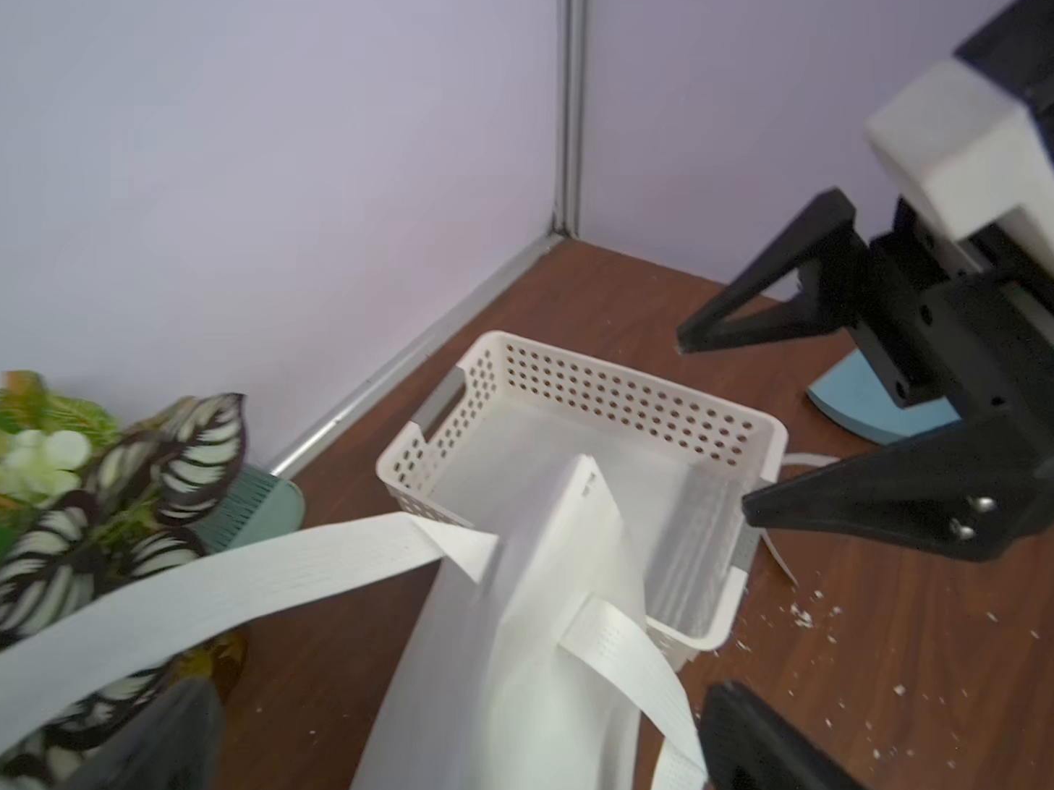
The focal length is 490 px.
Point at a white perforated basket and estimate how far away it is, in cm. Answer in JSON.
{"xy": [532, 403], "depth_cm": 56.3}
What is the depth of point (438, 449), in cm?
50.6
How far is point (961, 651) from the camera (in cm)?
36.1
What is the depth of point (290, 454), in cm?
57.4
